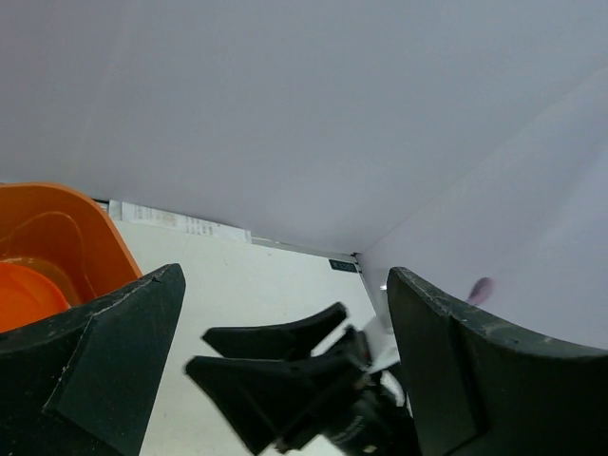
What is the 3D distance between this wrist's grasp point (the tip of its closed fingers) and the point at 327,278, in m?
0.837

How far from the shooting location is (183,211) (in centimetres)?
80.0

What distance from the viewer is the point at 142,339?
11.4cm

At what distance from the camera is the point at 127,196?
28.48 inches

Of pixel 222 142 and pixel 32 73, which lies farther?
pixel 222 142

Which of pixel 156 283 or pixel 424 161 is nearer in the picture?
pixel 156 283

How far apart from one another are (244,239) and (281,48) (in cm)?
44.1

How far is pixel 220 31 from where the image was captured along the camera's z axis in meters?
0.516

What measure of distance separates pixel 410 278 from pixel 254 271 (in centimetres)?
71.8

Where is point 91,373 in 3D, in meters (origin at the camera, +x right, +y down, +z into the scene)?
(-0.048, 0.033, 0.086)

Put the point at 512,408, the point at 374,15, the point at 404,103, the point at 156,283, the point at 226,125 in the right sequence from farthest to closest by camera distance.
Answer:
the point at 404,103, the point at 226,125, the point at 374,15, the point at 156,283, the point at 512,408

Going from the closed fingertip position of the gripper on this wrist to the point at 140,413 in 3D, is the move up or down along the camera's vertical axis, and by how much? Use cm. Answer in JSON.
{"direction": "down", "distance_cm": 3.8}

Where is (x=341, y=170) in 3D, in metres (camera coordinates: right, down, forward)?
(0.098, -0.135, 0.824)

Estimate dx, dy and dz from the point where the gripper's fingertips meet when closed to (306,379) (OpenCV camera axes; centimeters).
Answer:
(1.2, 8.1, 9.7)

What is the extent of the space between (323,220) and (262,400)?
73.2cm

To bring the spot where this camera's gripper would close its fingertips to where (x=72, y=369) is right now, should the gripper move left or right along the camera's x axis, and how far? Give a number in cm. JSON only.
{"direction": "left", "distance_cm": 4.3}

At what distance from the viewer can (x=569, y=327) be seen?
0.736m

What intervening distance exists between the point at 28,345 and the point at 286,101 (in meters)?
0.620

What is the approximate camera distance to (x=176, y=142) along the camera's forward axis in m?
0.651

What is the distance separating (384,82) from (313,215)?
0.375 metres

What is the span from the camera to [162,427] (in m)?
0.527

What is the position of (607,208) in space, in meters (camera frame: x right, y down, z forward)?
(0.607, -0.045, 0.721)

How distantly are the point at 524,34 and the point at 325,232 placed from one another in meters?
0.601

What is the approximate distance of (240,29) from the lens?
520 mm

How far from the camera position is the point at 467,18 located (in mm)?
595

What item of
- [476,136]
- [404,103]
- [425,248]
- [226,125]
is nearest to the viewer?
[226,125]

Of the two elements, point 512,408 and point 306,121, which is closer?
point 512,408
